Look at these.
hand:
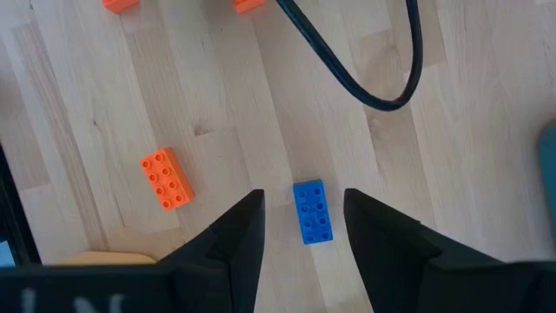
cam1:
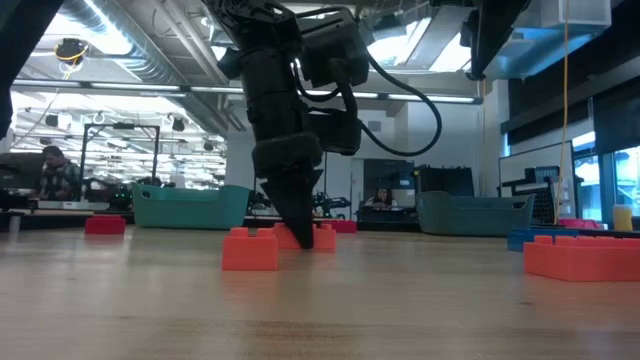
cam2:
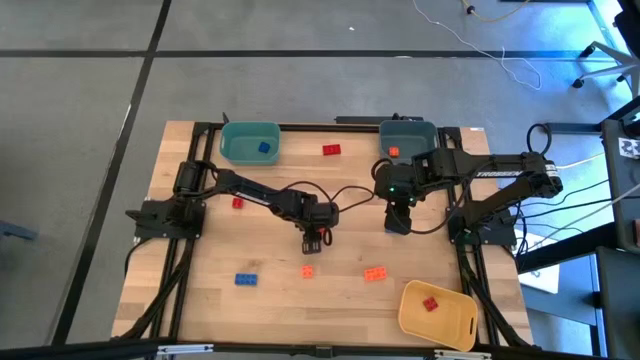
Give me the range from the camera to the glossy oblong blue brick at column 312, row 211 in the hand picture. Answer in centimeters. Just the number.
29.9

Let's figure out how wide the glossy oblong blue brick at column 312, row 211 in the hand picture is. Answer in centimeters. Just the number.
3.3

